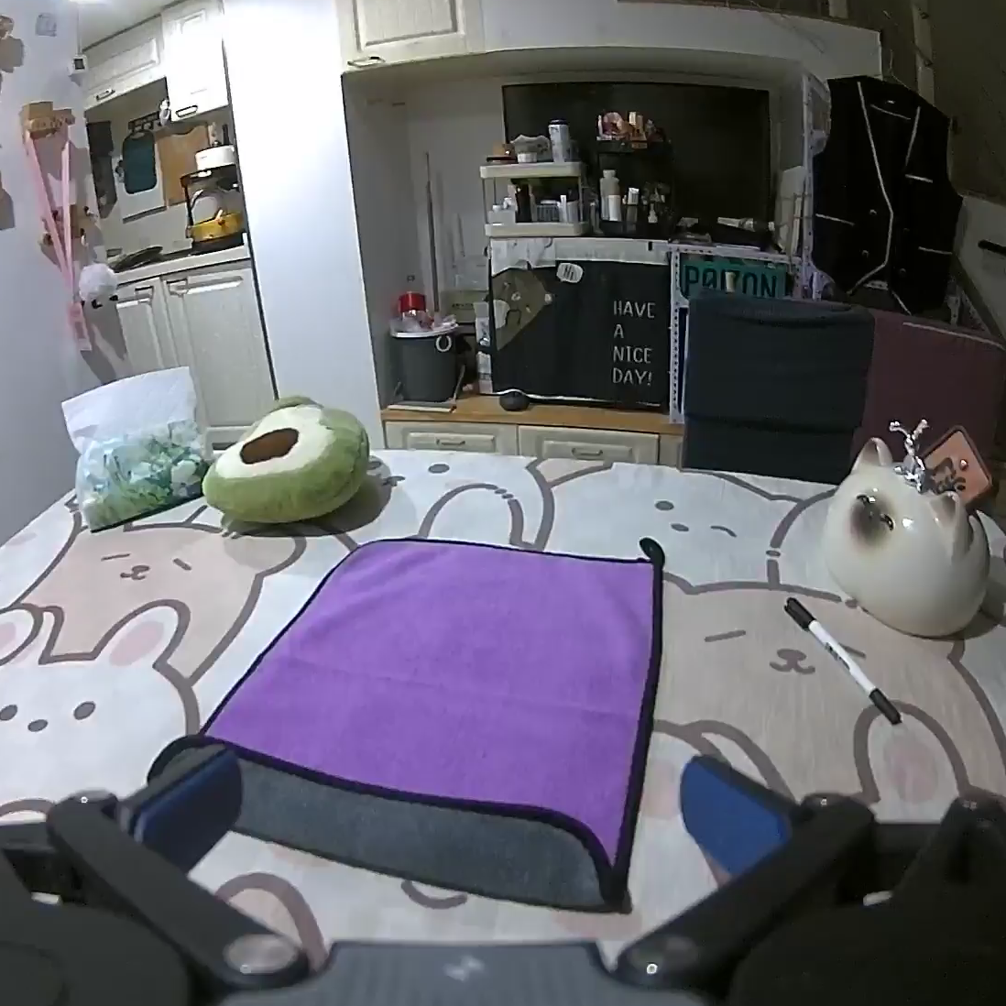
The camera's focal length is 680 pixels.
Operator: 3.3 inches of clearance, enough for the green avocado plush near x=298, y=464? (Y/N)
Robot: N.
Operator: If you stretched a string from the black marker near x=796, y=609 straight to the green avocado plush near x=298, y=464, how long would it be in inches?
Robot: Approximately 18.9 inches.
